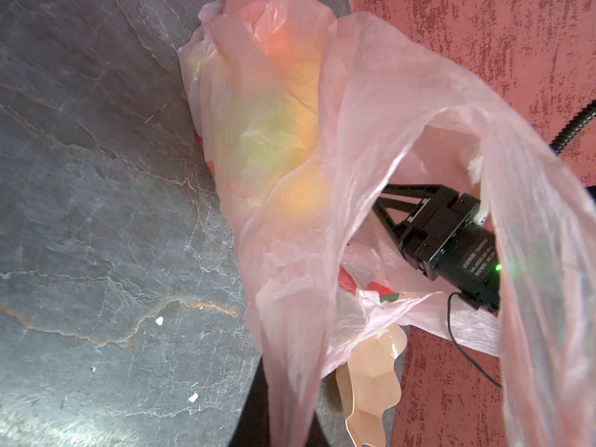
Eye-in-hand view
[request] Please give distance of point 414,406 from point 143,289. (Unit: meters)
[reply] Approximately 0.883 m.
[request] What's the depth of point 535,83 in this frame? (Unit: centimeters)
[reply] Its depth is about 47.6 cm.
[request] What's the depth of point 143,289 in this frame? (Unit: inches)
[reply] Estimated at 7.3 in.
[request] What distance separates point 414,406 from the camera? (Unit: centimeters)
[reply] Around 78.1 cm.
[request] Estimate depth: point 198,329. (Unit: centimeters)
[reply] Roughly 22.4 cm from the viewpoint.
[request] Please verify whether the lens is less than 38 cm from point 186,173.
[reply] yes
